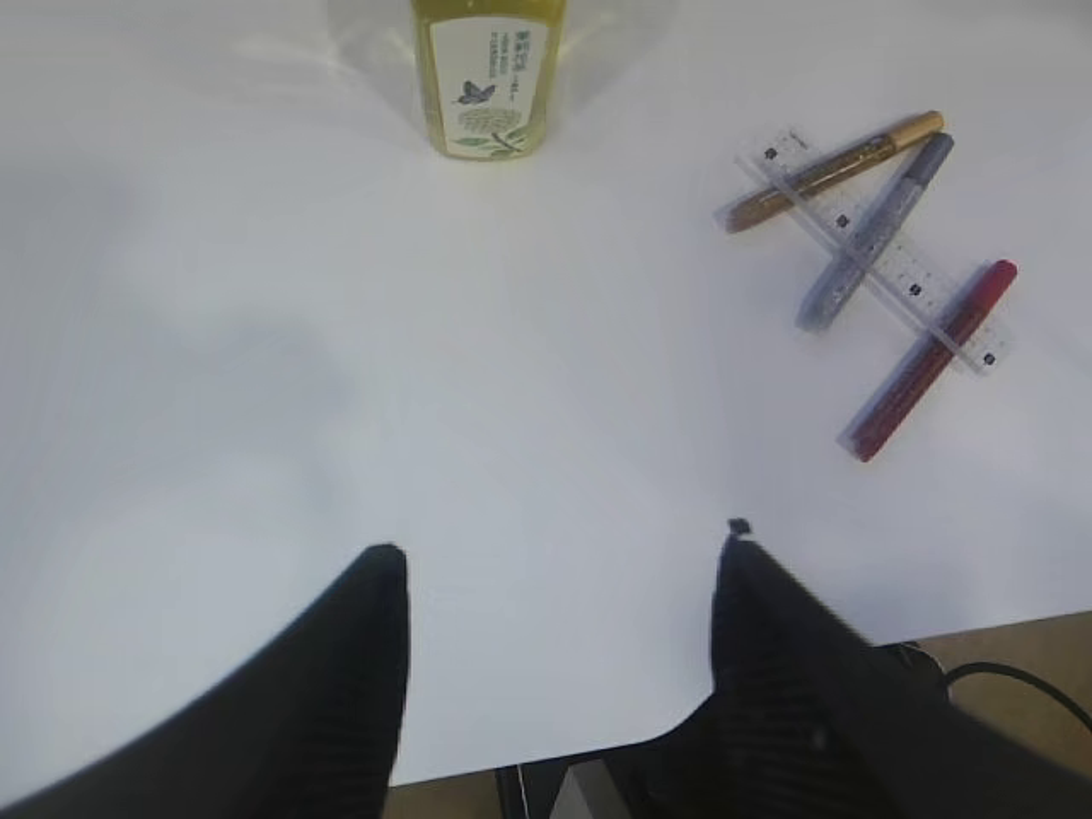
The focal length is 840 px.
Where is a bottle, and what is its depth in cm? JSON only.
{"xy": [487, 52], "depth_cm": 32.5}
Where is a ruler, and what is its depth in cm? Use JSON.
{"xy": [905, 280], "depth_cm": 44.1}
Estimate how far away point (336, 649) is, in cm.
8.9
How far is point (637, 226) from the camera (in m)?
0.43
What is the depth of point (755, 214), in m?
0.43
